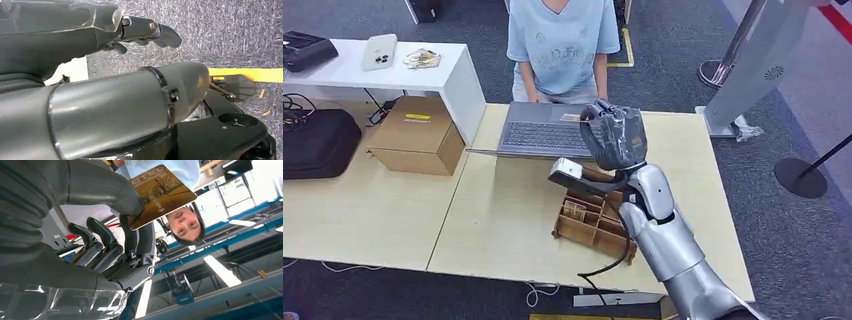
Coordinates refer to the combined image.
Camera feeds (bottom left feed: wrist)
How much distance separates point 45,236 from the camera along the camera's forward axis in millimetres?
1228

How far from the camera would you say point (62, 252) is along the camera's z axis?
123.7 centimetres

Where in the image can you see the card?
(160, 192)
